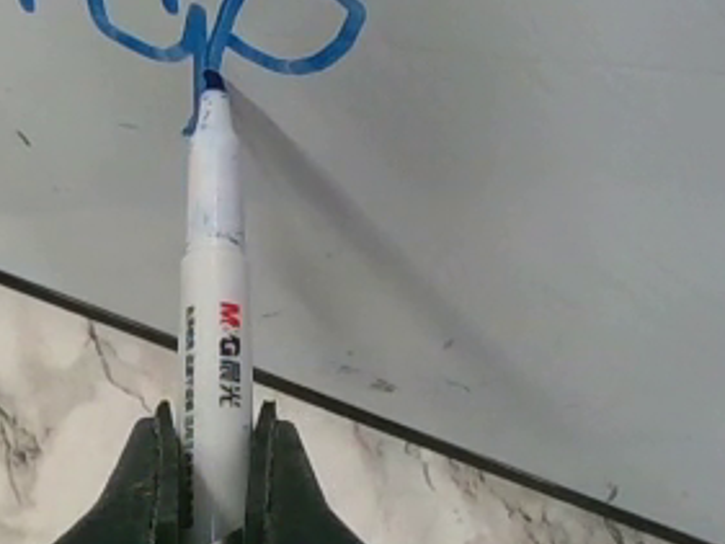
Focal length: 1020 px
In the comparison between the point at 481,390 and the glossy whiteboard @ 625,47, the closer to the camera is the glossy whiteboard @ 625,47.
The distance of the point at 517,364 from the point at 243,132 is about 7.2 cm.
The estimated depth of the white marker @ 215,290 from the camera is 13.8 cm.
Judging by eye, the point at 708,217 is 15.3 cm from the camera.
The distance between the lens and the point at 243,132 is 16.8 cm.
Given the point at 517,364 and the point at 393,447, the farther one from the lens is the point at 393,447.
